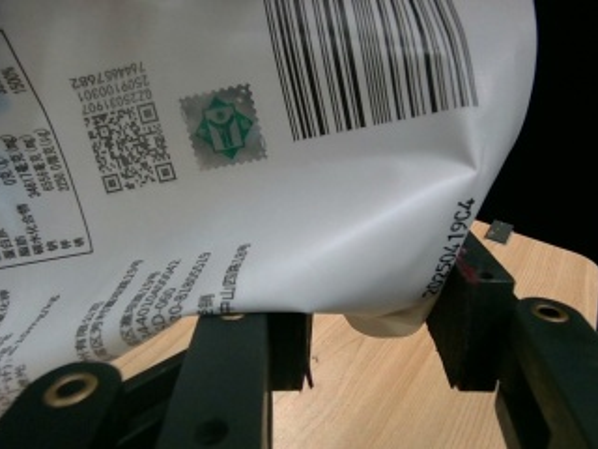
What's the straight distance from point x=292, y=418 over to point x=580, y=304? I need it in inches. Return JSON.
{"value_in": 9.8}

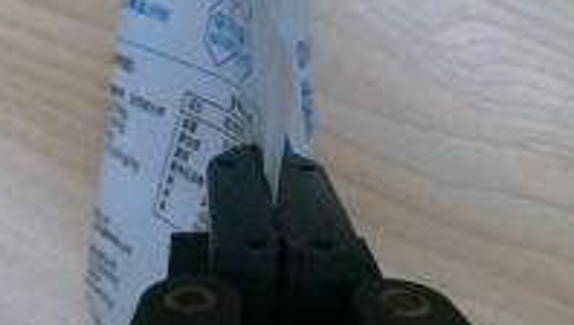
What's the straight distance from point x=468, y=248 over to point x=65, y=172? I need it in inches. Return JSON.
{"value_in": 5.4}

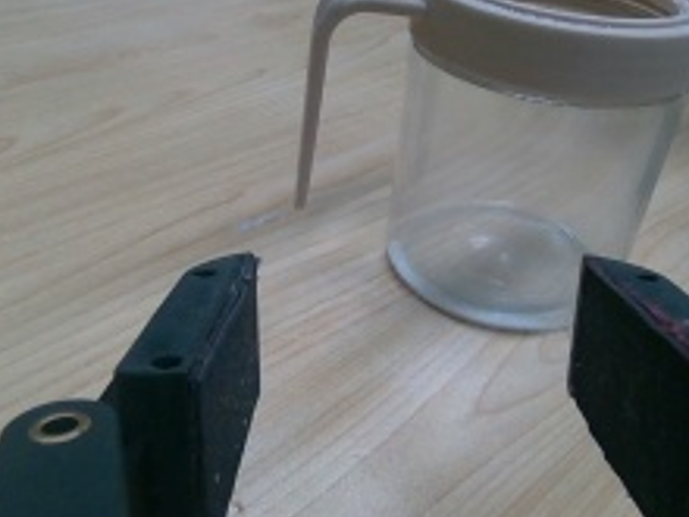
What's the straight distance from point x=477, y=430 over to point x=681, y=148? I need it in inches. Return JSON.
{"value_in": 8.6}

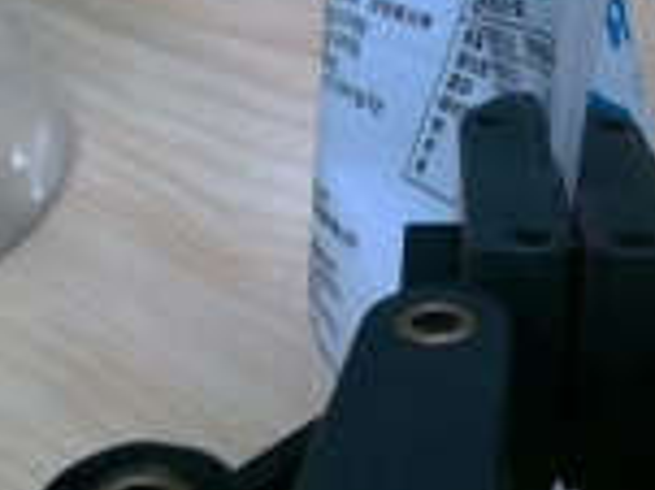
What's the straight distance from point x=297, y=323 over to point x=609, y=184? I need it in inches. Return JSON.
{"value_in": 5.7}

